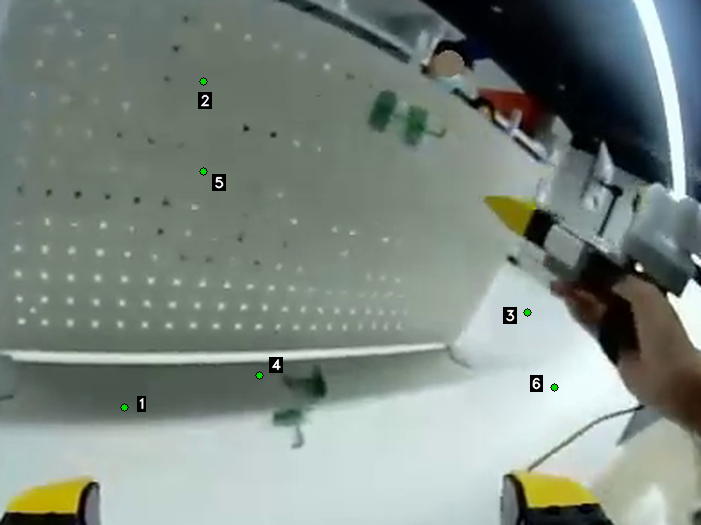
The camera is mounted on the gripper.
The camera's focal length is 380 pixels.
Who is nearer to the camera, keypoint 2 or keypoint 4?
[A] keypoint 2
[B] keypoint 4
A
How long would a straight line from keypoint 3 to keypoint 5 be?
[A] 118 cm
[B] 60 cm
A
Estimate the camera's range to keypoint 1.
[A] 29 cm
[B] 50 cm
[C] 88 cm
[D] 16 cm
A
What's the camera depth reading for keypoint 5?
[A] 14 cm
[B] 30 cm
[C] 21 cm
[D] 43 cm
B
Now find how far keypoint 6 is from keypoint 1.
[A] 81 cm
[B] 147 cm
A
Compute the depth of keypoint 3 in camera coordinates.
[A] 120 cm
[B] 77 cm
A
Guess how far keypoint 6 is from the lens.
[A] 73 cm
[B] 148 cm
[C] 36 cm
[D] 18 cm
A
